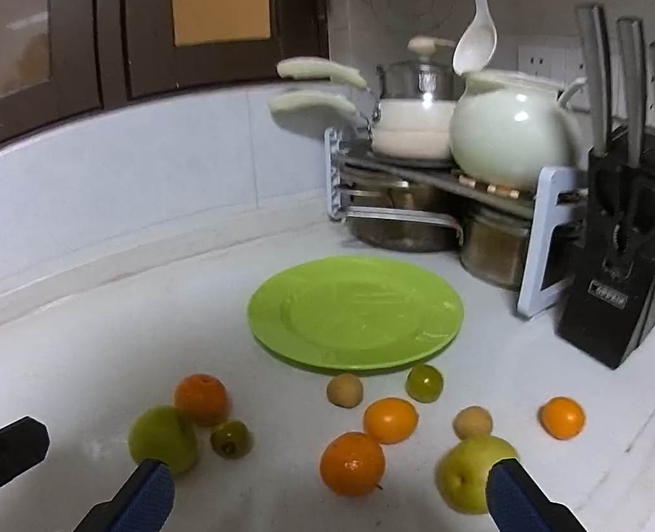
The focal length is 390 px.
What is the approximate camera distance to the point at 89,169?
0.486m

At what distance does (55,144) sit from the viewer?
447mm

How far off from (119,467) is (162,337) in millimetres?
174

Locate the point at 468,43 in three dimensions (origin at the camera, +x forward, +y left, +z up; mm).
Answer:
(463, -189, 320)

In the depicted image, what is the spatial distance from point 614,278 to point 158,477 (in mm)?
391

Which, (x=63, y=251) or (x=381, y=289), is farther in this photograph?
(x=63, y=251)

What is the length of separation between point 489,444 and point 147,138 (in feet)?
1.847

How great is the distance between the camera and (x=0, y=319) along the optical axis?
45.1 cm

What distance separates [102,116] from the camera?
474 millimetres

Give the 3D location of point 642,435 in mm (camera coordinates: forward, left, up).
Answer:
(231, -270, -126)

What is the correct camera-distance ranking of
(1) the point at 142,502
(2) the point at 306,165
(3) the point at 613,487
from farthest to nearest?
(2) the point at 306,165
(3) the point at 613,487
(1) the point at 142,502

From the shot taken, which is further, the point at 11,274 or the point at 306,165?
the point at 306,165

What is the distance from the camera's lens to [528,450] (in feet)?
0.778

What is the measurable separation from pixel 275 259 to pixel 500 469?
49.0cm

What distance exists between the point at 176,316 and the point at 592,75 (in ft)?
1.589

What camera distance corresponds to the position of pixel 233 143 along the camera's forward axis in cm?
59.0

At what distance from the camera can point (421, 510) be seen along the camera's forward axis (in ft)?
0.666

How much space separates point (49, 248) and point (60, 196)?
0.081 metres

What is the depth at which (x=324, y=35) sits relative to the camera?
0.653 meters

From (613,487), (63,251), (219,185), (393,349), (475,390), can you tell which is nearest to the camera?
(613,487)

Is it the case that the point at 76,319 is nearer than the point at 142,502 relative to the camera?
No

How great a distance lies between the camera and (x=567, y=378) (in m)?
0.307

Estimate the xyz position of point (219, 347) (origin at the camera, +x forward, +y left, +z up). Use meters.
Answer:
(0.373, 0.107, -0.078)
